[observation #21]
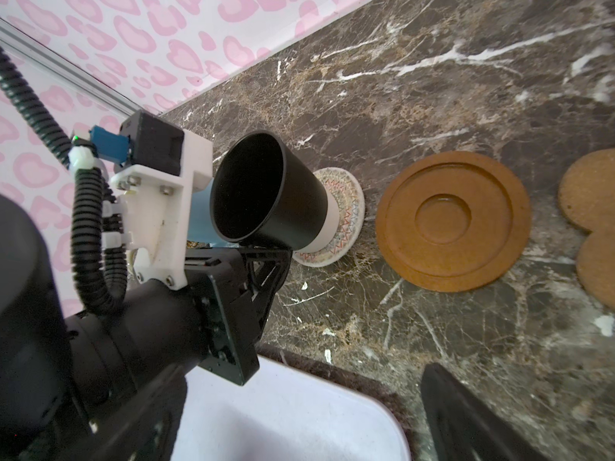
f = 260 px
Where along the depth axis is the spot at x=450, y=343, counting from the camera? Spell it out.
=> One hundred ninety-six millimetres.
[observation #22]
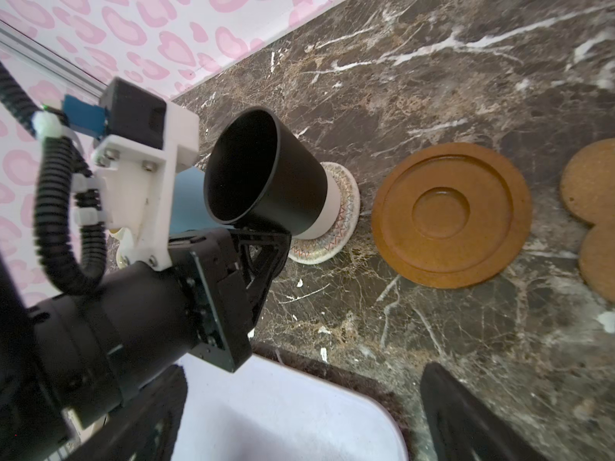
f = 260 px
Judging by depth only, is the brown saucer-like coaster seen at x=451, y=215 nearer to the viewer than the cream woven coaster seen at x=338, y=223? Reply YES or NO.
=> YES.
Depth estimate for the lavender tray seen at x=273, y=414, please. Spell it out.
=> Two hundred fifty-one millimetres.
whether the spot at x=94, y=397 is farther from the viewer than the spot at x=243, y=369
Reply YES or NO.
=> NO.
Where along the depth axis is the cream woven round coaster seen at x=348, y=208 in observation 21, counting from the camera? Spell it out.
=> Two hundred sixty-six millimetres.
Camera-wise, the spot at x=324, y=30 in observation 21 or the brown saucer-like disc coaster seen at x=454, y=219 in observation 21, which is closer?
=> The brown saucer-like disc coaster seen at x=454, y=219 in observation 21.
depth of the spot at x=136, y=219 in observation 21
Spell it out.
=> One hundred forty-four millimetres.
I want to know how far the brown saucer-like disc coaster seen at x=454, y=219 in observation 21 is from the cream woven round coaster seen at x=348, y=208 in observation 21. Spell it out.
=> Ninety-five millimetres.
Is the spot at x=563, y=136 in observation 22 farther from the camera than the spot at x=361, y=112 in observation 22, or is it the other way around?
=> The spot at x=361, y=112 in observation 22.
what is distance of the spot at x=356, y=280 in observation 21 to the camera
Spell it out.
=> Two hundred forty-nine millimetres.
